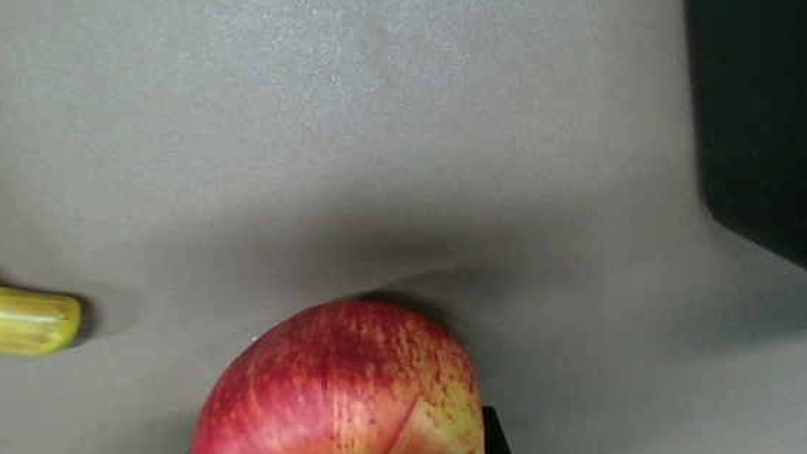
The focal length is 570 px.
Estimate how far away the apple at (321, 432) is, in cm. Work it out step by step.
Physical size ~ 6.0 cm
Endpoints: (195, 432), (483, 432)
Size in the image = 483 - 195 = 288 px
Distance = focal length * physical size / size in the image = 570 * 6.0 / 288 = 11.9 cm
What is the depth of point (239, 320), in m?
0.166
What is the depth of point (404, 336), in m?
0.127
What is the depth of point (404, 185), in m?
0.160
